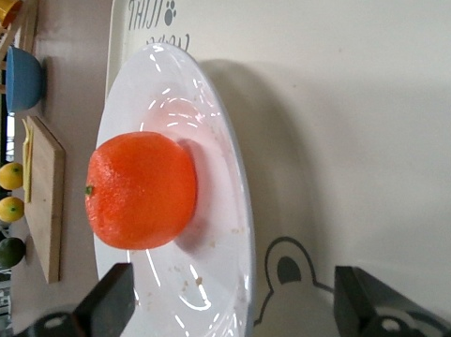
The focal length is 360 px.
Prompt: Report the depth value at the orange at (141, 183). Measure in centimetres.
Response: 20.0 cm

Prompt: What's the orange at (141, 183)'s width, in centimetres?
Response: 6.2 cm

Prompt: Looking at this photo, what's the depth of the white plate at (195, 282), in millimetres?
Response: 222 mm

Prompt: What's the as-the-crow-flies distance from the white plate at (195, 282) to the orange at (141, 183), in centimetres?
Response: 7.2 cm

